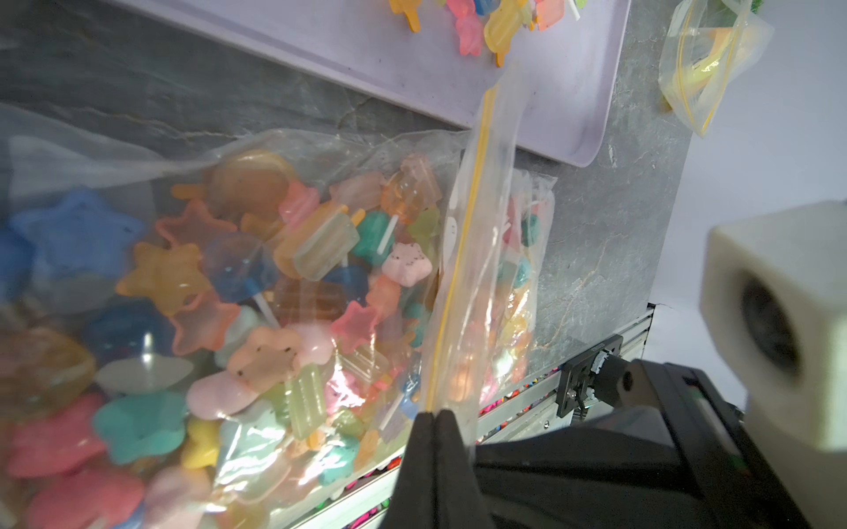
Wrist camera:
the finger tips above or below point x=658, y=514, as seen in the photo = above
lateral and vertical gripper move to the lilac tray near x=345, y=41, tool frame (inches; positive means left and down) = (1.3, -4.2)
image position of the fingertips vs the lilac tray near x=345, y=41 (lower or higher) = lower
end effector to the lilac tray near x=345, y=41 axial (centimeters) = 8.0
